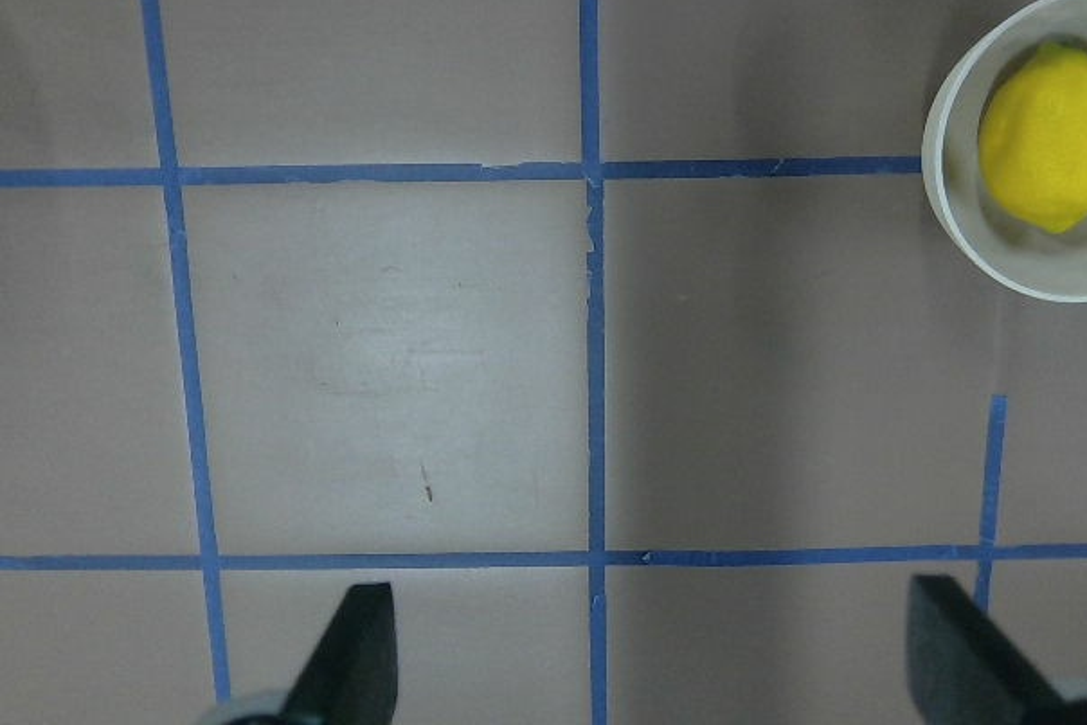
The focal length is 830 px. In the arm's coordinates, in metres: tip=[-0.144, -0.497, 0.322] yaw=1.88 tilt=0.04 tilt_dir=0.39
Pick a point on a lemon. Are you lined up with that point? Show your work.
Lemon: at (1053, 130)
Going straight down, the gripper lands at: (604, 307)
Gap right in the picture ≈ 0.224 m
Gap up in the picture ≈ 0.095 m
Picture right, in the arm's axes = (cos(yaw), sin(yaw)) = (cos(1.88), sin(1.88)) = (-0.304, 0.953)
Picture up, in the arm's axes = (-sin(yaw), cos(yaw)) = (-0.953, -0.304)
Move = gap right × picture right + gap up × picture up = 0.224 × (-0.304, 0.953) + 0.095 × (-0.953, -0.304) = (-0.159, 0.185) m
New position = tip + move = (-0.144, -0.497) + (-0.159, 0.185) = (-0.303, -0.312) m
Length of the move = √((-0.159)² + 0.185²) = 0.244 m
Lined up (within 0.02 m)? 0.244 ≥ 0.02, so no
